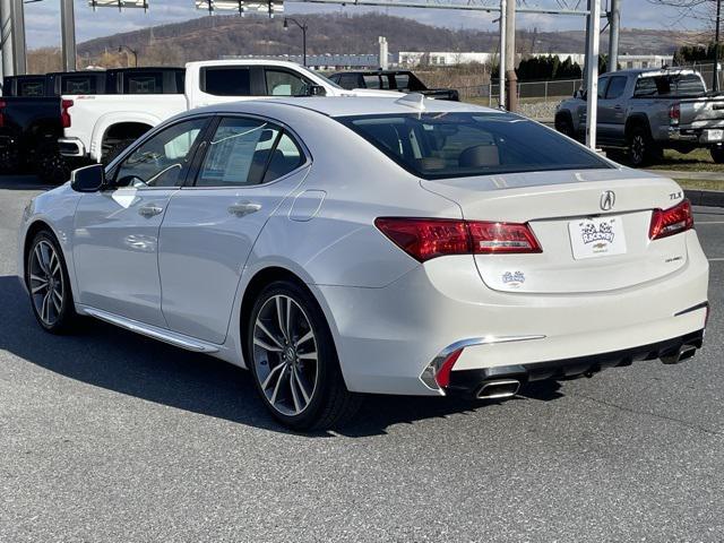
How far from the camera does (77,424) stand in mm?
5168

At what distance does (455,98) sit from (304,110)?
19612 mm

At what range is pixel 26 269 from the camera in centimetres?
741

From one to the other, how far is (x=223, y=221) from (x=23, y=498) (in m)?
1.73

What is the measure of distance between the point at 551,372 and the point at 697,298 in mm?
979

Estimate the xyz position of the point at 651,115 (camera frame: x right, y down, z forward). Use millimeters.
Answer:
(5634, -3032, 20562)

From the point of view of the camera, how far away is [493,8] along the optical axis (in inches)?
1741

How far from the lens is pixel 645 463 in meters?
4.53

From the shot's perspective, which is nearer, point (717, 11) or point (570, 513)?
point (570, 513)

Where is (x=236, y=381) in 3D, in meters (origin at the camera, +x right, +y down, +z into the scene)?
(-0.71, 0.63, 6.00)

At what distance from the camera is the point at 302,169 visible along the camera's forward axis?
511cm

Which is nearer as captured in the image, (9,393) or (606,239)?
(606,239)

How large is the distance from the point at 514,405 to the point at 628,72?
1764 cm

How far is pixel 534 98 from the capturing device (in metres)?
59.6

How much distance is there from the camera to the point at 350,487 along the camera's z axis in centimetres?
430

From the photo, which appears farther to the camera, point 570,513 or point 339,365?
point 339,365

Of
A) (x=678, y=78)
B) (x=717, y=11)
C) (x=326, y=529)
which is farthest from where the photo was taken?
(x=717, y=11)

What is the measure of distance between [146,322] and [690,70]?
17608 millimetres

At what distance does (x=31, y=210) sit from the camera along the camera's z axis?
24.0 ft

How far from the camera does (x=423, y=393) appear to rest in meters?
4.49

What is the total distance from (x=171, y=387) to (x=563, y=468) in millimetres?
2375

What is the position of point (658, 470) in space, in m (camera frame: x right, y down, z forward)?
(1.25, 0.84, 4.45)

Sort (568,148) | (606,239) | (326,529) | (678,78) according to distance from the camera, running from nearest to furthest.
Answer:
(326,529) → (606,239) → (568,148) → (678,78)
